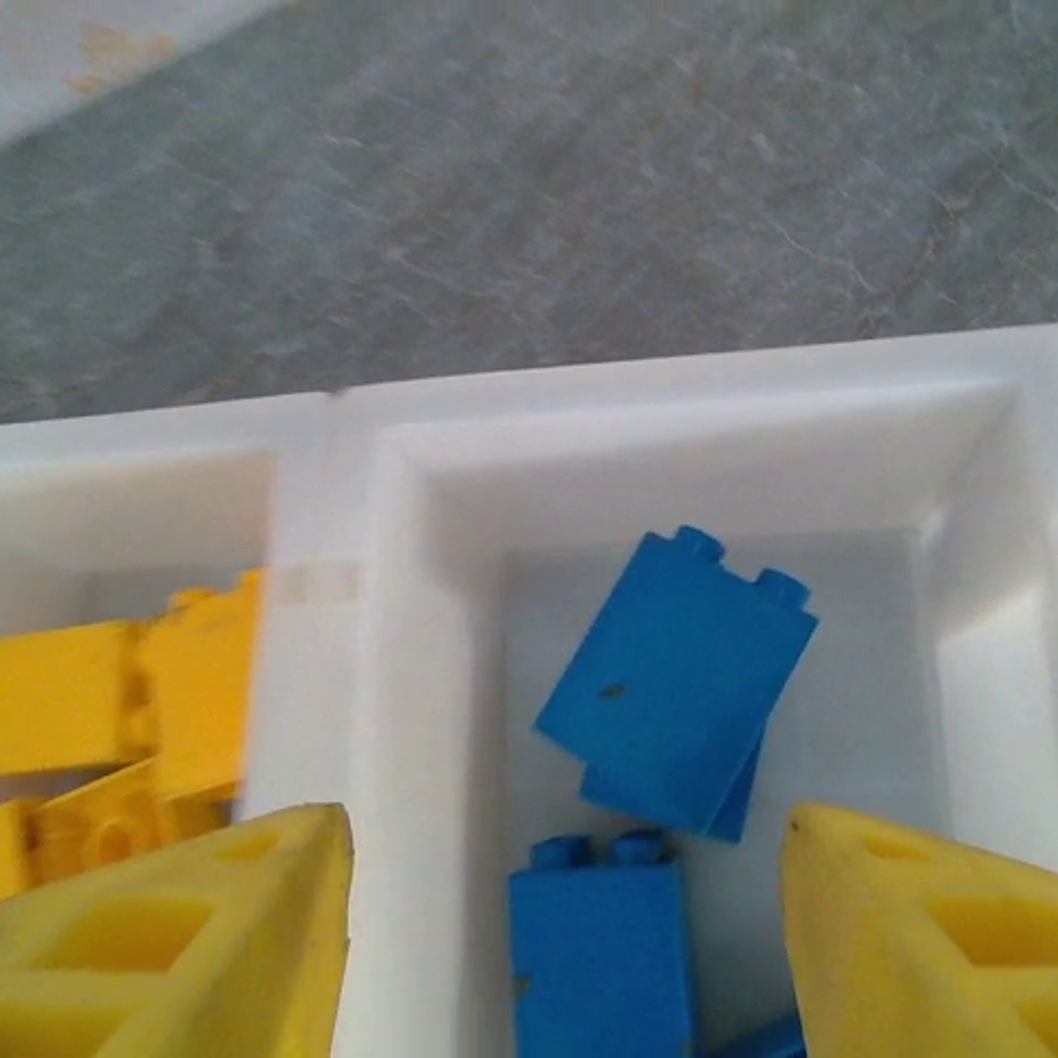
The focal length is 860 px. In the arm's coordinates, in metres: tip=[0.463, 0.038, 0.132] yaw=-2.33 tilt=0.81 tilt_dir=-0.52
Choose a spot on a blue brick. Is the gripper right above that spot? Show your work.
Blue brick: at (605, 951)
Where the gripper would land: (667, 830)
Gap right in the picture ≈ -0.012 m
Gap up in the picture ≈ -0.021 m
Picture right, in the arm's axes = (cos(yaw), sin(yaw)) = (cos(-2.33), sin(-2.33)) = (-0.688, -0.725)
Picture up, in the arm's axes = (-sin(yaw), cos(yaw)) = (0.725, -0.688)
Move = gap right * picture right + gap up * picture up = -0.012 * (-0.688, -0.725) + (-0.021) * (0.725, -0.688) = (-0.007, 0.023) m
Goal = tip + move = (0.463, 0.038) + (-0.007, 0.023) = (0.456, 0.061) m
Distance to move = sqrt((-0.007)^2 + 0.023^2) = 0.024 m
Lined up (within 0.02 m)? 0.024 >= 0.02, so no
